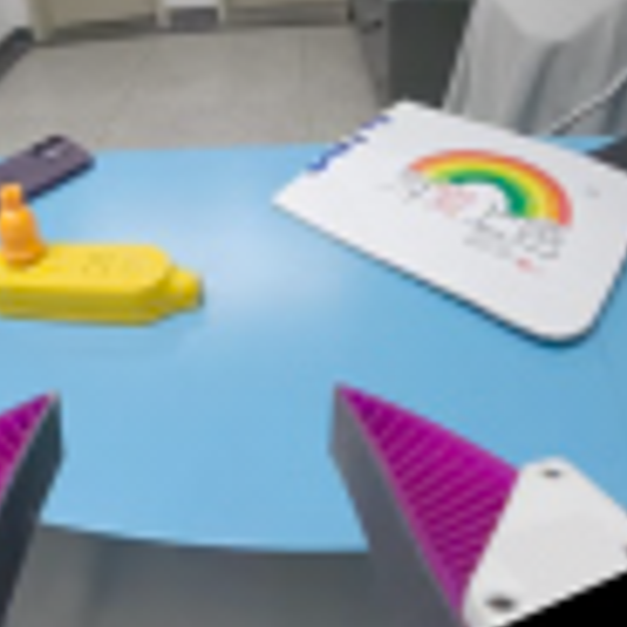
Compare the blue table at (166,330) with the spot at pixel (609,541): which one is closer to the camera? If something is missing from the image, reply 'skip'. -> the spot at pixel (609,541)
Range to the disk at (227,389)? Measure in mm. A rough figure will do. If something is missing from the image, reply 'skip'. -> skip
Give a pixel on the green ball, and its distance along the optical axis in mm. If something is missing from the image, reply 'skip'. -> skip
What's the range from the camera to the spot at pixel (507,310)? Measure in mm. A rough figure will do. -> approx. 397 mm
